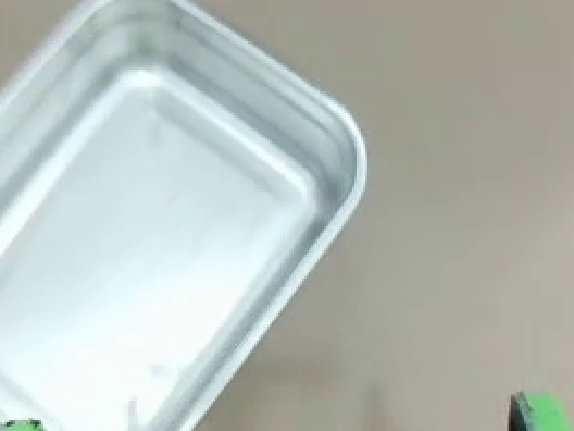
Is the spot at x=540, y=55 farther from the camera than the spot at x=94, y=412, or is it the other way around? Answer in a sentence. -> The more distant is the spot at x=540, y=55.
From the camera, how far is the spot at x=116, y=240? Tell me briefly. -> About 325 millimetres from the camera.
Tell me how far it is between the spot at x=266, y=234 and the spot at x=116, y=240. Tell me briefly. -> roughly 63 millimetres
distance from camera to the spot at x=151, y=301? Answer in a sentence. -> That's 320 millimetres.
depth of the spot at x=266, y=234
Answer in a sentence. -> It's about 331 millimetres away.
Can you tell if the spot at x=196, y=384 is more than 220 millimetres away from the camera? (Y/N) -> Y.
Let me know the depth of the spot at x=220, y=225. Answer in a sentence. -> The spot at x=220, y=225 sits about 330 millimetres away.
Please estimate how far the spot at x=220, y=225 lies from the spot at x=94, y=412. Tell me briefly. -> approx 93 millimetres
